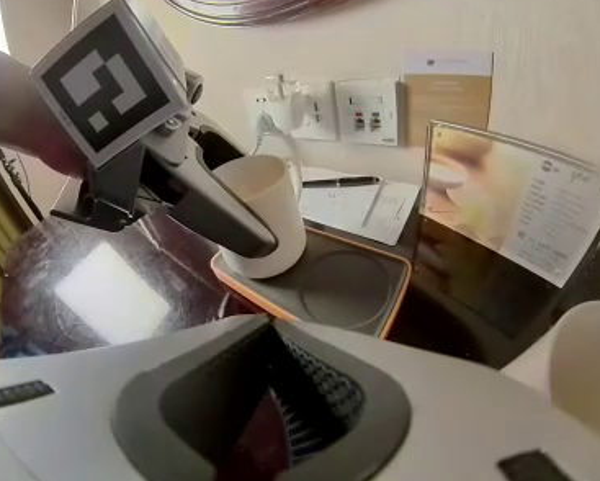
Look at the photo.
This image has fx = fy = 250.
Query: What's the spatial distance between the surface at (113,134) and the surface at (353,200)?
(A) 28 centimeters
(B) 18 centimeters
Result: A
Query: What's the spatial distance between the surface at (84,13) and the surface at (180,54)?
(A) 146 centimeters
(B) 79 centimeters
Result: B
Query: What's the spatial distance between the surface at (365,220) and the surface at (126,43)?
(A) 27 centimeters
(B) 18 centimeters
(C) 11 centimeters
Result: A
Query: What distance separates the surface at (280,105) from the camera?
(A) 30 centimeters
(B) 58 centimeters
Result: A
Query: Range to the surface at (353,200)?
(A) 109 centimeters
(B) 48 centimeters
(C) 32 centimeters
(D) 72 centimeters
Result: C
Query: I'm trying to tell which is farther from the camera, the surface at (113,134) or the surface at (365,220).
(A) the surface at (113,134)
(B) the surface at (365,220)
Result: B
